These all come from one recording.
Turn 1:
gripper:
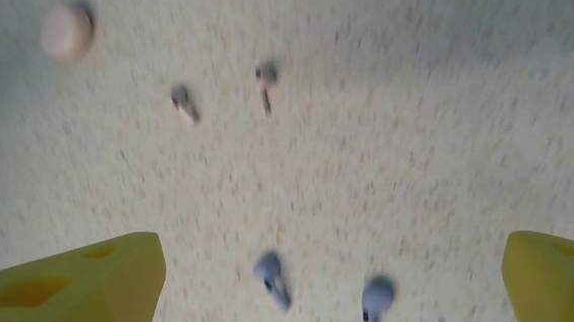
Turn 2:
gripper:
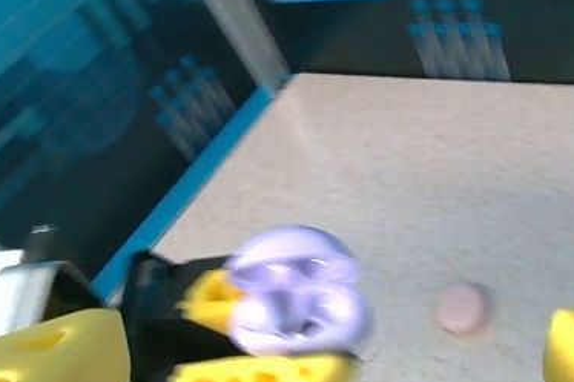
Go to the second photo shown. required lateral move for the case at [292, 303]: left
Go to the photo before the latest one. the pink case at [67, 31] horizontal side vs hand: left
